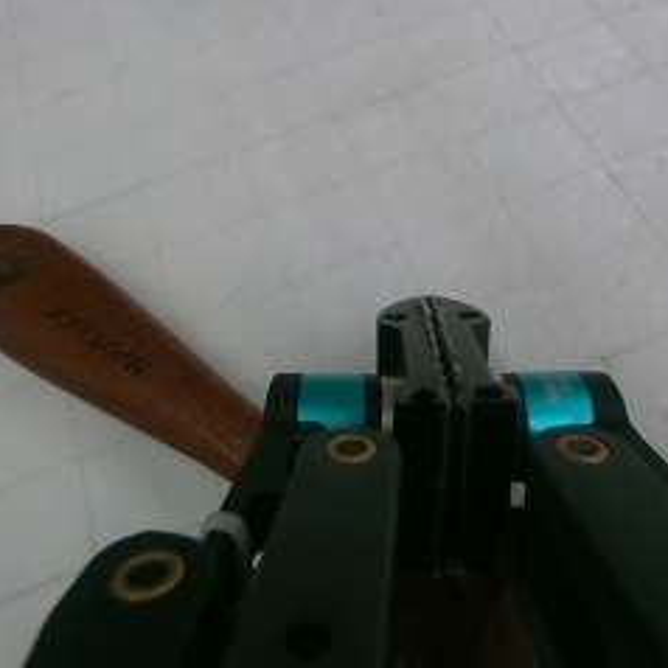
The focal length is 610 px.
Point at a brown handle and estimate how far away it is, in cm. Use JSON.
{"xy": [94, 343], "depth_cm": 11.5}
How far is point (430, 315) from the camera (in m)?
0.09
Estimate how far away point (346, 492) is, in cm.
6.3
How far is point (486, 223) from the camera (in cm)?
12.5
